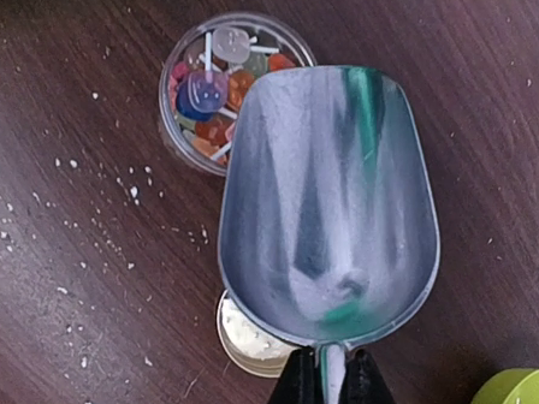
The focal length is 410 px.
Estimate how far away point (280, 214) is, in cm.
10.9
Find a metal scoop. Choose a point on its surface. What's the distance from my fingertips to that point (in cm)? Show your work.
Where the fingertips would meet: pixel (331, 366), depth ≈ 9.2 cm
Metal scoop: pixel (331, 233), depth ≈ 10.6 cm
Ahead = object depth - fingertip depth = 10.6 - 9.2 = 1.4 cm
Right of the fingertips ≈ 0.0 cm
Down from the fingertips ≈ -3.2 cm
Distance = sqrt(ahead^2 + right^2 + down^2) = sqrt(1.4^2 + 0.0^2 + (-3.2)^2) = 3.5 cm
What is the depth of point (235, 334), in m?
0.238
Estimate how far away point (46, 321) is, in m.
0.188
